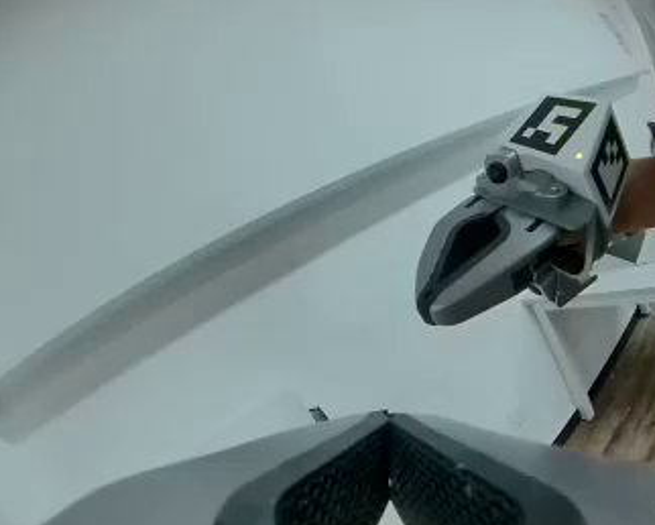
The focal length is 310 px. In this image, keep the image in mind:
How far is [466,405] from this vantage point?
99.8cm

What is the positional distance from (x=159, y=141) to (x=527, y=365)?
59.92 inches

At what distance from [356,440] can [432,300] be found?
122 millimetres

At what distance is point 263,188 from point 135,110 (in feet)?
1.413

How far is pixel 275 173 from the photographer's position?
0.827m

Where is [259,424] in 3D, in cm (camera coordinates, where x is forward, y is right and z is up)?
(86.6, -21.4, -47.8)

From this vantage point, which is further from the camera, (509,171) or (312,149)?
(312,149)

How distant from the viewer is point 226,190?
79.2 cm

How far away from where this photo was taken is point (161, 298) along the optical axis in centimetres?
86.6

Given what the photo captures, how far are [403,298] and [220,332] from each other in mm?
592

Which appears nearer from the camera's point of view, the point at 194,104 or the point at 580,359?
the point at 194,104

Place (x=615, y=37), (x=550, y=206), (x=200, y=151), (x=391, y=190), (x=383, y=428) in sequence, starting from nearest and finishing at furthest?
(x=383, y=428) → (x=550, y=206) → (x=200, y=151) → (x=391, y=190) → (x=615, y=37)

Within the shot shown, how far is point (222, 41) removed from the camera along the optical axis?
33.19 inches

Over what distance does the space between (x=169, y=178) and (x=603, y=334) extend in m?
1.927

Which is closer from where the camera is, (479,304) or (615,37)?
(479,304)

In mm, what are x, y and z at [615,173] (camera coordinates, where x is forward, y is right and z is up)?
(156, 203, 65)

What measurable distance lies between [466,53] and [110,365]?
1.732 m

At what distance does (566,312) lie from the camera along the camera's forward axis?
109.6 centimetres

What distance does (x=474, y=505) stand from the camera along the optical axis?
2.52 inches

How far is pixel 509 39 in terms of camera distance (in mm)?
1198

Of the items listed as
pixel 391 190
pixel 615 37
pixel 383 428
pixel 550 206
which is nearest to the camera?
pixel 383 428

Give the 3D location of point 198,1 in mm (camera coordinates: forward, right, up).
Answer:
(840, -472, 865)

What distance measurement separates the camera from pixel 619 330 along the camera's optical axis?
47.23 inches
